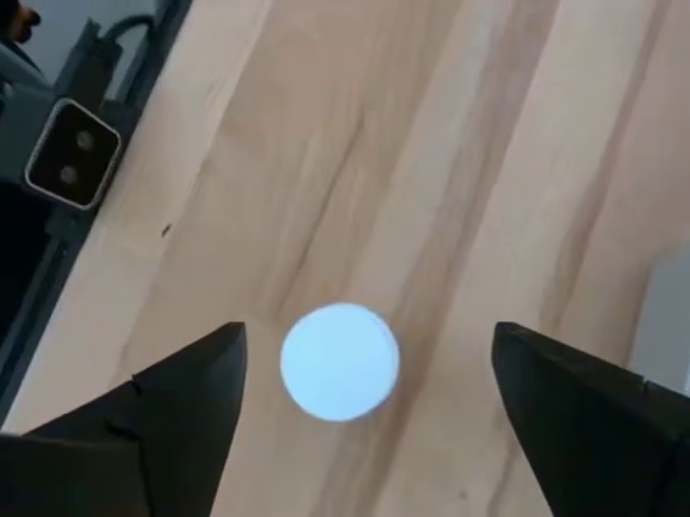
The distance from the camera to point [128, 319] is 23 centimeters.
The distance from point [322, 193] to point [552, 61] is 13 centimeters.
The direct distance between point [338, 227] and point [51, 132] works out to 14 centimeters.
From the lens, point [552, 61] is about 23 centimeters away.
Measured from the camera, point [322, 193] is 23 centimeters away.
